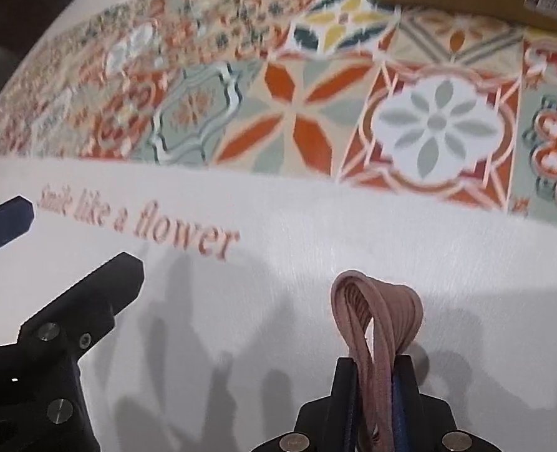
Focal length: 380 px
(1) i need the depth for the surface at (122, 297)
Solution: 12 cm
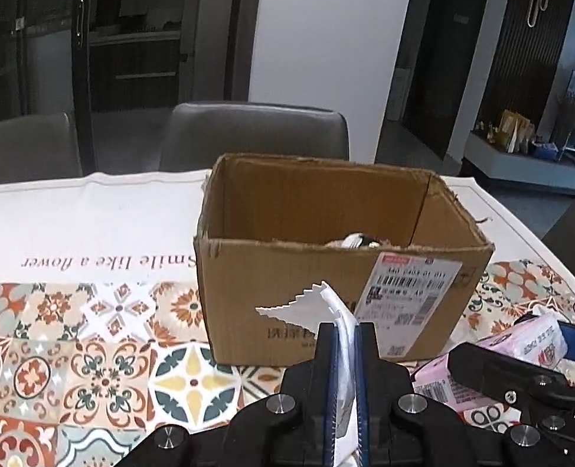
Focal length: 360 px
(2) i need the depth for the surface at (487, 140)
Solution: 218 cm
